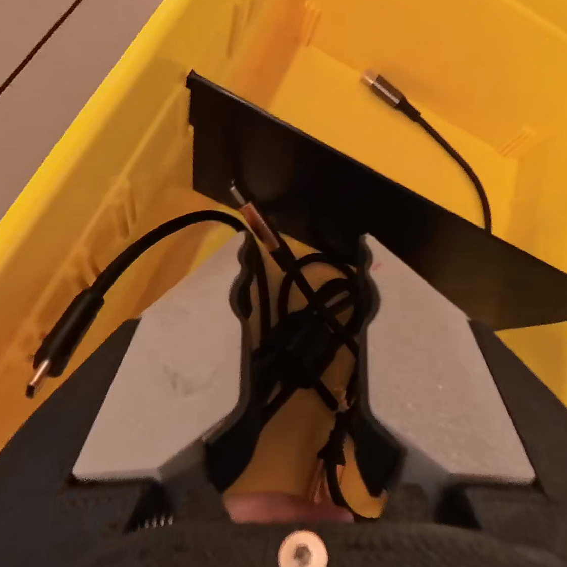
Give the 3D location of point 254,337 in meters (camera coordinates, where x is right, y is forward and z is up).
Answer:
(-0.013, 0.193, -0.025)

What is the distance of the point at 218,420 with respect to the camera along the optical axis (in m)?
0.072

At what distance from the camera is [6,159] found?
7.46 inches

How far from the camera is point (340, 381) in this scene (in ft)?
0.655

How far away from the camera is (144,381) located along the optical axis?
0.080m

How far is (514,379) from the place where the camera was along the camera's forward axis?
0.252 feet

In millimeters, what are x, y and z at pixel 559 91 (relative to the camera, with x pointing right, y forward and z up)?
(159, 222, 110)

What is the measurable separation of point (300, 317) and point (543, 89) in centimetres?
19.5

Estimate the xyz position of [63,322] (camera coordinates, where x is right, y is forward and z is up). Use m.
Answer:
(-0.060, 0.116, -0.011)

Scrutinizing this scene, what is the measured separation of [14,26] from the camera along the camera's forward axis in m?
0.207

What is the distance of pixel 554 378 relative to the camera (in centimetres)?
18.2

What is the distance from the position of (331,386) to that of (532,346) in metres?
0.104

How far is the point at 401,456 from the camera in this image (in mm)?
67

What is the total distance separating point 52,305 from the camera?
0.115m
